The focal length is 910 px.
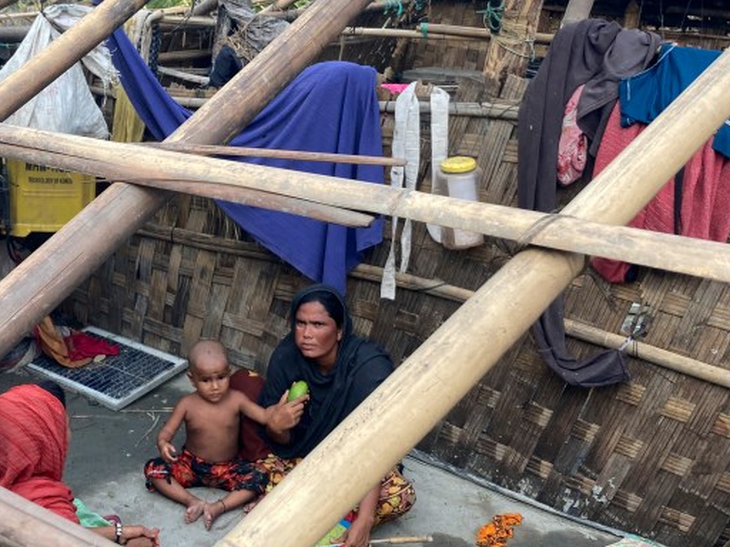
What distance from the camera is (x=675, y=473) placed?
4.26 metres

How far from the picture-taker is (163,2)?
13781mm

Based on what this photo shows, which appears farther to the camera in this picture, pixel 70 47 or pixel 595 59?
pixel 595 59

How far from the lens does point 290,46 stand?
110 inches

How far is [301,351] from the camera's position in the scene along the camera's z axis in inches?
179

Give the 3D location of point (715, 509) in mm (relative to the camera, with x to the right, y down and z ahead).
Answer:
(1484, 1003, 4192)

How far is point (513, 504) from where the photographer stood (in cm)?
466

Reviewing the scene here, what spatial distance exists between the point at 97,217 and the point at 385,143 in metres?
2.76

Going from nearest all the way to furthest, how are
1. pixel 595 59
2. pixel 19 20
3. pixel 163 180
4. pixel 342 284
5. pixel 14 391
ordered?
pixel 163 180 → pixel 14 391 → pixel 595 59 → pixel 342 284 → pixel 19 20

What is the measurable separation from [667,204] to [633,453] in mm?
1144

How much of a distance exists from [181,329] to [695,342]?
10.2 feet

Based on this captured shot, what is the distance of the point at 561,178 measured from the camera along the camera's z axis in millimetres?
4301

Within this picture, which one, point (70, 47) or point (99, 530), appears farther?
point (99, 530)

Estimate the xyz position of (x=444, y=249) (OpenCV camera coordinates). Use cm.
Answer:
(40, -13, 475)

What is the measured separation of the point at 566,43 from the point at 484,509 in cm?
226

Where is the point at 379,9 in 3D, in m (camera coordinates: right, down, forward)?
(0.13, -2.34, 7.99)

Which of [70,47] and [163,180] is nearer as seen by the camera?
[163,180]

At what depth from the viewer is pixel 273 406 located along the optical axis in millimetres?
4629

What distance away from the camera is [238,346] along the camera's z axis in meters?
5.58

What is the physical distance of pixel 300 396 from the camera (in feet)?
15.0

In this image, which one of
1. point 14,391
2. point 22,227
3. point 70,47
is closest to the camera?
point 70,47

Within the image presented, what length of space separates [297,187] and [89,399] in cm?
381

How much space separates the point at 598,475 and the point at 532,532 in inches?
15.9
